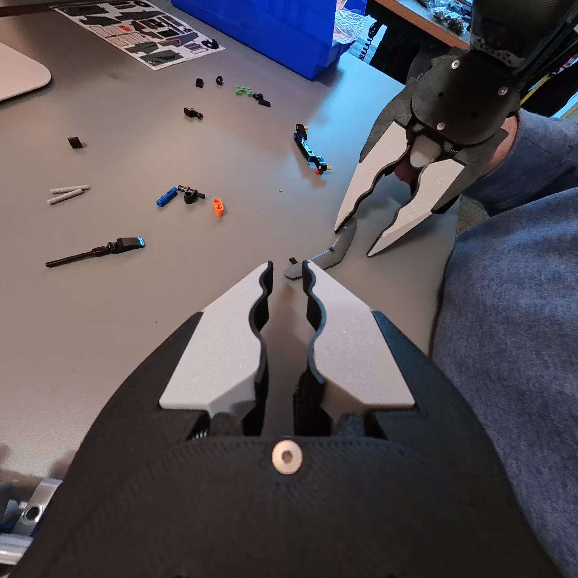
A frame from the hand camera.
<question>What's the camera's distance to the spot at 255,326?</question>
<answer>Approximately 9.2 cm</answer>
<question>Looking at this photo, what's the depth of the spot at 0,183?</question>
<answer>Approximately 18.2 cm</answer>
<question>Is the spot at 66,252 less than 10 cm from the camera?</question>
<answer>Nope</answer>
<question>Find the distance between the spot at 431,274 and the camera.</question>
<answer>Approximately 26.4 cm</answer>
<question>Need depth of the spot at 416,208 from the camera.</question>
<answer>Approximately 21.4 cm</answer>
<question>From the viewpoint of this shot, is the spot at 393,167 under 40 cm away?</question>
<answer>Yep</answer>
